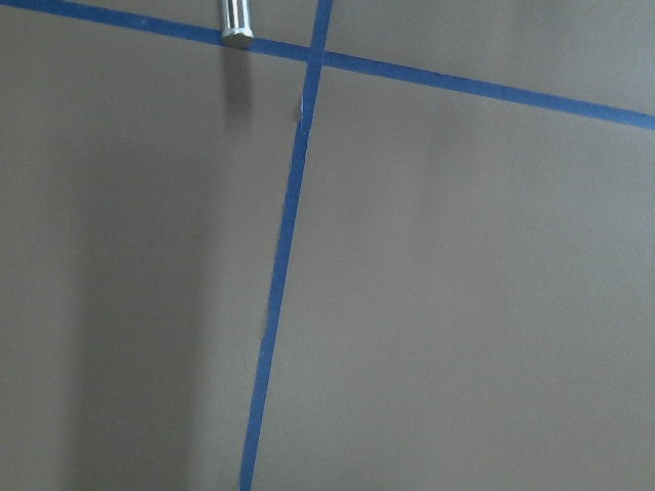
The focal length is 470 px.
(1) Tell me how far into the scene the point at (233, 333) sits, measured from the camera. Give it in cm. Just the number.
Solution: 34.4
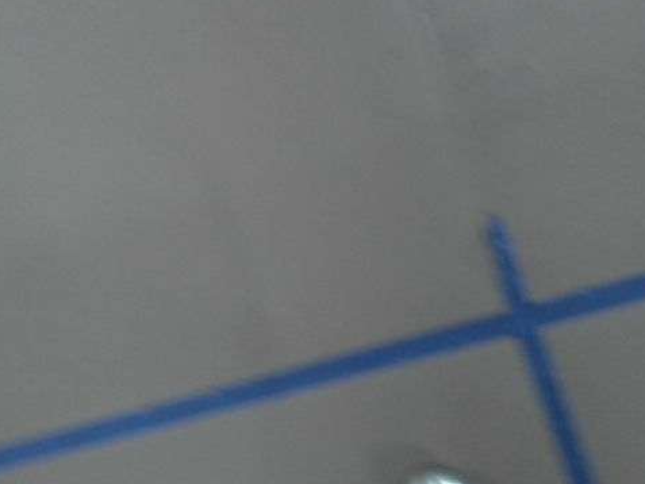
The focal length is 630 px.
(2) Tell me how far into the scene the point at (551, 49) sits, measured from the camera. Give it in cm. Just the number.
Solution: 26.2
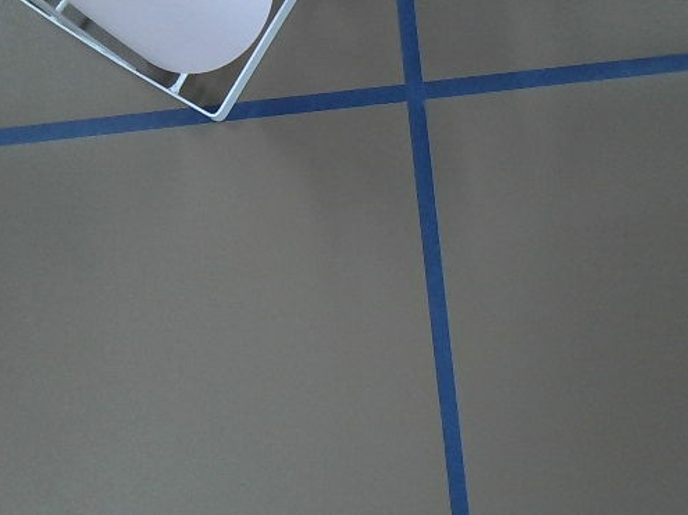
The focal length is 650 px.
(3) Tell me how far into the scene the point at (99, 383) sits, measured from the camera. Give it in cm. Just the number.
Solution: 38.0
